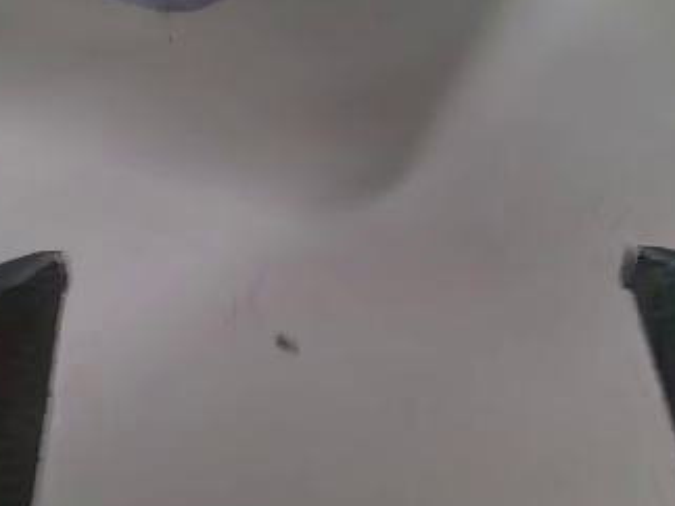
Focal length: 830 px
**Let me know the depth of the spot at column 467, row 84. In mm, please. A rough figure will do.**
236 mm

**how far is it the spot at column 166, row 201 to the spot at column 400, row 136
In mm, please. A rough figure will do.**
66 mm

**Check whether the distance from the camera to the spot at column 237, row 251 exceeds 300 mm. (yes/no)**
no

**Between the spot at column 262, row 241 and the spot at column 218, row 258, what's the distance? In mm, please. A rough figure will do.**
12 mm

